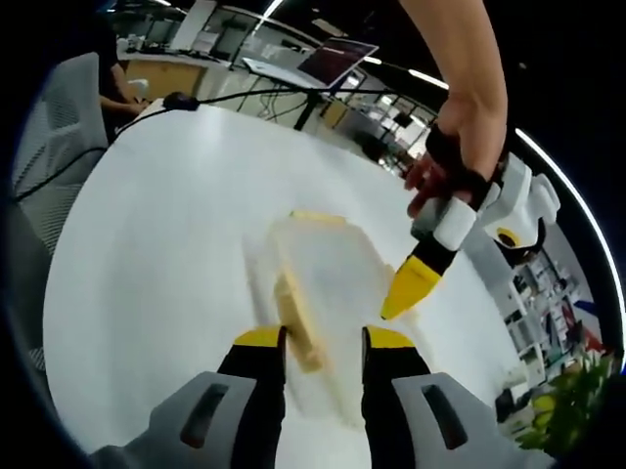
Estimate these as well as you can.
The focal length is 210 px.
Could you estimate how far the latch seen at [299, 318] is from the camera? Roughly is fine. About 109 millimetres.
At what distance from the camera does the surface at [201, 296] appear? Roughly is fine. About 149 millimetres.
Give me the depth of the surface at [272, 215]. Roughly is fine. About 265 millimetres.
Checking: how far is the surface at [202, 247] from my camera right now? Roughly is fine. About 180 millimetres.
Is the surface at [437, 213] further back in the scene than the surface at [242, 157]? No.
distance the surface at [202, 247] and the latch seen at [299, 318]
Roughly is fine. About 131 millimetres.
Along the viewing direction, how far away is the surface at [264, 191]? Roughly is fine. About 291 millimetres.
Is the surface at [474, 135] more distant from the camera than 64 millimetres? Yes.
